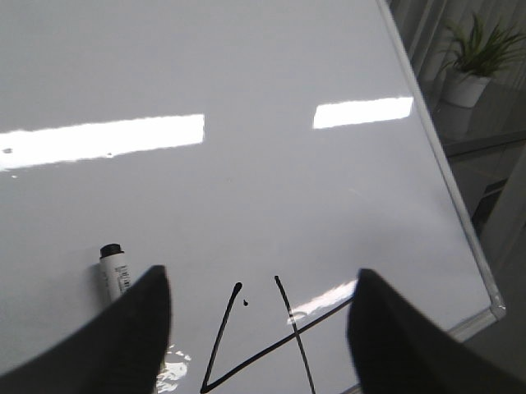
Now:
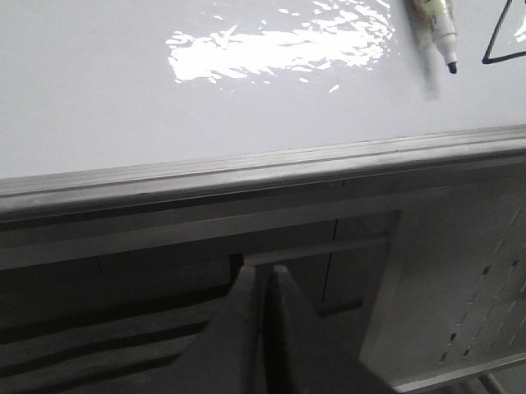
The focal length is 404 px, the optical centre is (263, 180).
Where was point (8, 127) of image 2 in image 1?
out of view
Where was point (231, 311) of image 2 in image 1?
on the gripper
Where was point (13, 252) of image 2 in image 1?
out of view
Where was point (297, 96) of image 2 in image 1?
out of view
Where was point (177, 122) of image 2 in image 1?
out of view
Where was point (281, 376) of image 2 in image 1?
on the gripper
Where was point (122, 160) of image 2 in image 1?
out of view
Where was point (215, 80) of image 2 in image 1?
out of view
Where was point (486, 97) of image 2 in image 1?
out of view
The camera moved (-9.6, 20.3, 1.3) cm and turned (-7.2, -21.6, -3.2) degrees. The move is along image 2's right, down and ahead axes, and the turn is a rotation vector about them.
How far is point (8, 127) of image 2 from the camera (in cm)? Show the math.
Same point in image 1: out of view, so can't triangulate
Estimated depth: about 22.3 cm
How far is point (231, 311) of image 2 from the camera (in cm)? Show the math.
Same point in image 1: it moves with the camera, so can't triangulate
Estimated depth: about 8.6 cm
